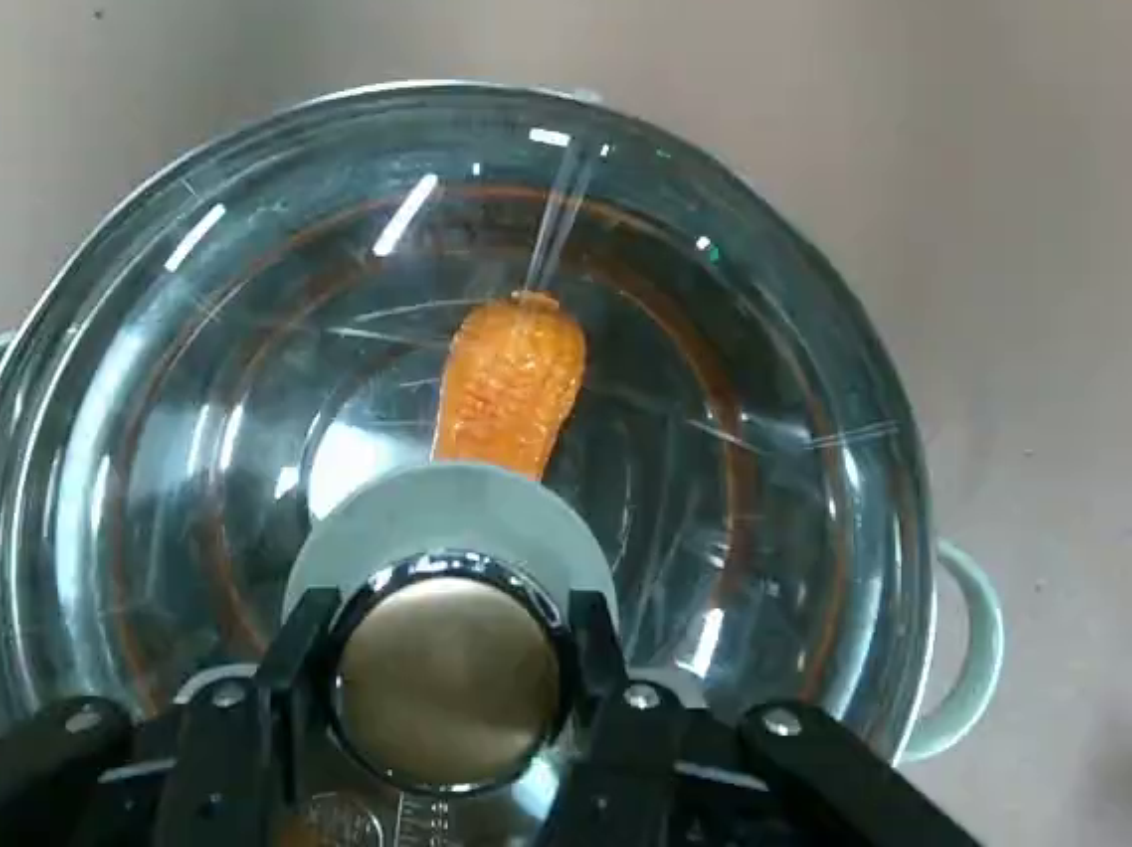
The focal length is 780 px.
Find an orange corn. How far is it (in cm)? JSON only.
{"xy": [514, 382], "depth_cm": 23.6}
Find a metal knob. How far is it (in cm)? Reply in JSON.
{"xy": [452, 673], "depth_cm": 12.5}
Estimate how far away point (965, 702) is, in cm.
22.9
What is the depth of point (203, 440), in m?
0.217
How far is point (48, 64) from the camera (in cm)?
31.7
